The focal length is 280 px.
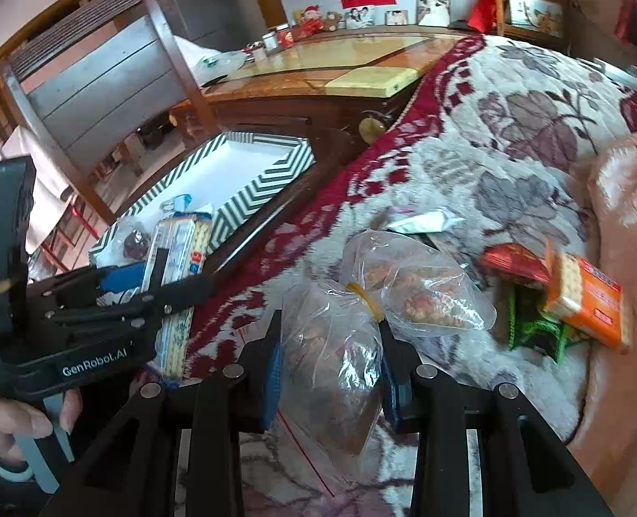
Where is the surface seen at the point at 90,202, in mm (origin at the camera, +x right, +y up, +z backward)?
(-464, 111, -418)

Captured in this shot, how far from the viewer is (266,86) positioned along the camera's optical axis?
69.4 cm

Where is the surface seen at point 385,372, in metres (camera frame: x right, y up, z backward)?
(0.021, -0.036, -0.082)

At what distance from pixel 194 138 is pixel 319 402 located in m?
1.61

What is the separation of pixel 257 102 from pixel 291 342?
34.07 inches

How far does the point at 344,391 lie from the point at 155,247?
0.17 metres

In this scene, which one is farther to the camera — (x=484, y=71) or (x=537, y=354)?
(x=484, y=71)

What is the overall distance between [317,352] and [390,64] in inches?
28.93

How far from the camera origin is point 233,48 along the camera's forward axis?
2.15m

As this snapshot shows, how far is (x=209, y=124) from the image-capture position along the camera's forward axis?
1.831 feet

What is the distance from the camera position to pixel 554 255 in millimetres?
153

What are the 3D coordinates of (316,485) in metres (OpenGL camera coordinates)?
(-0.003, -0.156, -0.146)

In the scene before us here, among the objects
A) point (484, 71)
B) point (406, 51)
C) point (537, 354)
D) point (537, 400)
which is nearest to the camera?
point (537, 400)

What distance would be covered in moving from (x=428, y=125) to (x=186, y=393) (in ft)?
1.50

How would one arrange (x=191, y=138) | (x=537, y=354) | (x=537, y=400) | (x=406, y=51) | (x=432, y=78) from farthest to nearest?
(x=191, y=138) → (x=406, y=51) → (x=432, y=78) → (x=537, y=354) → (x=537, y=400)

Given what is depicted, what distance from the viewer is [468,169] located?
0.29 metres

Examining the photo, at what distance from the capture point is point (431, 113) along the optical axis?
1.298ft

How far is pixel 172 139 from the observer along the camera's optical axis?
2.08 m

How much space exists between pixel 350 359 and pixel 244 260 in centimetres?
23.1

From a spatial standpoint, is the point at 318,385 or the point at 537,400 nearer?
the point at 318,385

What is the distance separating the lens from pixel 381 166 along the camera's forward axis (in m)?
0.34

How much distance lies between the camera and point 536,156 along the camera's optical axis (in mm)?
296

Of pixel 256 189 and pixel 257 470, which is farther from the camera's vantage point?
pixel 256 189
